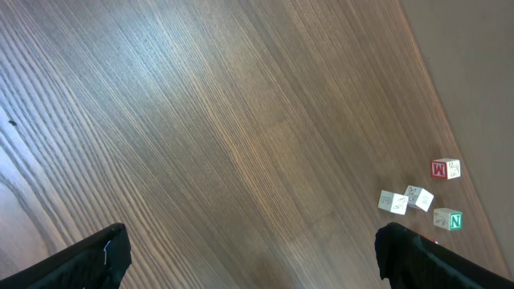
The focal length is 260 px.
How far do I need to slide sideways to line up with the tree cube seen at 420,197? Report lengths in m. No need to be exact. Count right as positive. 0.27
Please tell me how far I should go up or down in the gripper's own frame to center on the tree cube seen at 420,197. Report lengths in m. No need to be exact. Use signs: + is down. 0.19
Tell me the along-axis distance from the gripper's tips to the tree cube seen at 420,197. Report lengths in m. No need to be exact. 0.27
